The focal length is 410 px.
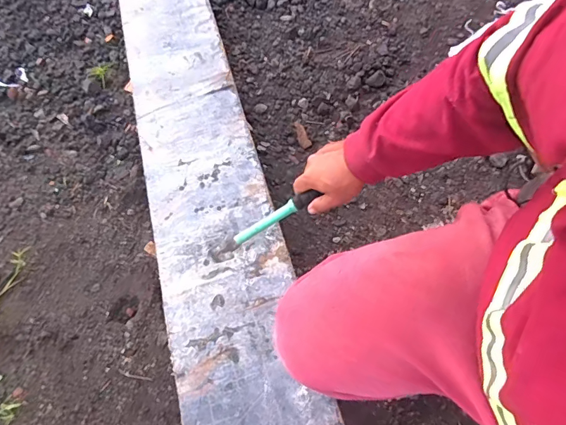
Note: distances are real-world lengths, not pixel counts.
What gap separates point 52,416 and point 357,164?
0.712 meters

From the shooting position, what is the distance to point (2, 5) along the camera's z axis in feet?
4.069

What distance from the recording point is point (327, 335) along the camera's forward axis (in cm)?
39.9

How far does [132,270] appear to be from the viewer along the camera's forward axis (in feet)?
2.855

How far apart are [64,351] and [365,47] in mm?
993

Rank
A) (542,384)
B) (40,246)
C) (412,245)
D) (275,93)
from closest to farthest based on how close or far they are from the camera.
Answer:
(542,384) → (412,245) → (40,246) → (275,93)

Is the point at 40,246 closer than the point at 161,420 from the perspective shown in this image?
No

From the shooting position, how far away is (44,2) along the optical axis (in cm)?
123.5

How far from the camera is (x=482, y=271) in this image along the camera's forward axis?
413 mm

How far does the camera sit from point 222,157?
0.896 meters

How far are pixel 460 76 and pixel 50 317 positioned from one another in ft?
2.790

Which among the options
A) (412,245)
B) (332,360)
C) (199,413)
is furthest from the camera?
(199,413)

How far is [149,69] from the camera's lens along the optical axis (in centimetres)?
102.2

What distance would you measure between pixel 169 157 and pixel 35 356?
1.570 feet

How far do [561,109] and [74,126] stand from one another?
1083 millimetres

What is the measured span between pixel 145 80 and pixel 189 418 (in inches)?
30.18

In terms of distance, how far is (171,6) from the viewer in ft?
3.703

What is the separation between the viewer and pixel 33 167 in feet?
3.253

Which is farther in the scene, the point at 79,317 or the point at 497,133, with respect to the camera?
the point at 79,317

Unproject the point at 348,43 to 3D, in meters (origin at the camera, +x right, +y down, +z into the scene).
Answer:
(0.175, -0.451, 1.081)

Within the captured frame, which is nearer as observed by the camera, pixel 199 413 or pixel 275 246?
pixel 199 413

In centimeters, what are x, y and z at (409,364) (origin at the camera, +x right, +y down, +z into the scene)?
(12.4, 14.9, 40.2)

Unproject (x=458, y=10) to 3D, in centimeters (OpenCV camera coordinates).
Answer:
(46.1, -53.2, 106.8)
